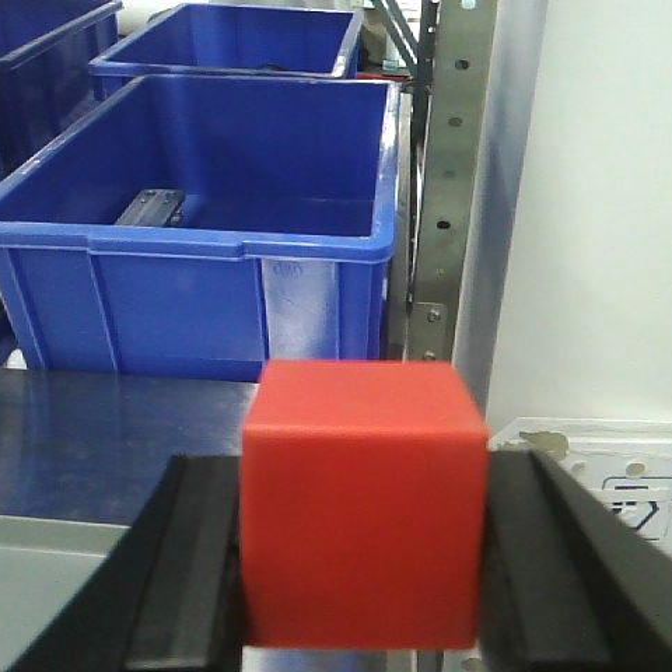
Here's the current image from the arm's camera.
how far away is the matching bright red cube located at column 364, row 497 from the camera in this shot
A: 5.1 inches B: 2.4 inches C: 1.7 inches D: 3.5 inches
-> D
